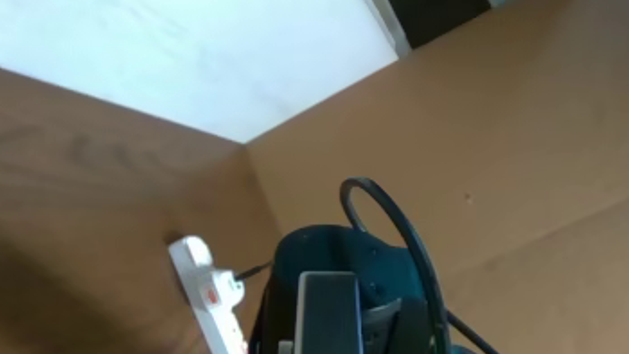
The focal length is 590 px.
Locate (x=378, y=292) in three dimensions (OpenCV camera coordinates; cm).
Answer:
(2.6, 4.7, 23.4)

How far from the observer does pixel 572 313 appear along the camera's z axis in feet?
3.141

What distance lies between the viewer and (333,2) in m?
0.808

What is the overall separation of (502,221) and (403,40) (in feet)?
1.203

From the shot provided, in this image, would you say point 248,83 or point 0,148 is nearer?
point 0,148

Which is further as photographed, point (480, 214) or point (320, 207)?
point (320, 207)

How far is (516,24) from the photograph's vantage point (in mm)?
1036

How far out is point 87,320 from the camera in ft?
1.847

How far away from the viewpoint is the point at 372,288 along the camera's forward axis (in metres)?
0.235

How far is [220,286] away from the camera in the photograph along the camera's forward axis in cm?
72.8

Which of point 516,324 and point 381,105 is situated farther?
point 381,105

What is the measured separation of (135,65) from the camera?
744 mm

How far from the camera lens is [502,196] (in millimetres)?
1017

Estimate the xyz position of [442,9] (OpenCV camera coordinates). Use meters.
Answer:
(0.226, -0.290, 1.039)

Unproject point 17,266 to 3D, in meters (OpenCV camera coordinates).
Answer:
(-0.261, 0.080, 0.518)

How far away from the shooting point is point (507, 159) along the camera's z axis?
1.021m

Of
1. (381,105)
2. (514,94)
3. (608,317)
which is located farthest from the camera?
(381,105)

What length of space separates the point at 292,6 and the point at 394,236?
1.563 ft

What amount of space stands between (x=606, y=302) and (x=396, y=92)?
1.714 feet

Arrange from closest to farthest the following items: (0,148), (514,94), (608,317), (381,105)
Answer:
(0,148), (608,317), (514,94), (381,105)

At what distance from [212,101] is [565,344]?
71.2 centimetres

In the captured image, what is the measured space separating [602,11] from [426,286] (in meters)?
0.929

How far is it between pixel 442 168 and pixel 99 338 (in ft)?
2.253
